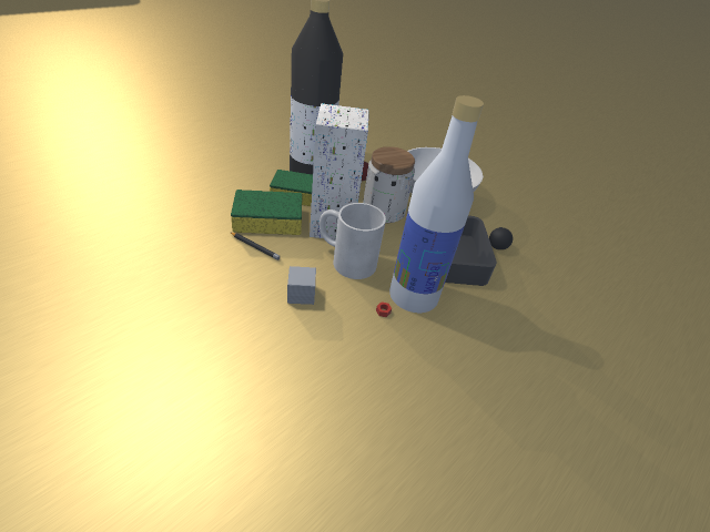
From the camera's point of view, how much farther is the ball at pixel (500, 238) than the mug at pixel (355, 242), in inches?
4.6
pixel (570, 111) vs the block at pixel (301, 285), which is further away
pixel (570, 111)
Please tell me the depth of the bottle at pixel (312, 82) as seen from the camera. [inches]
29.7
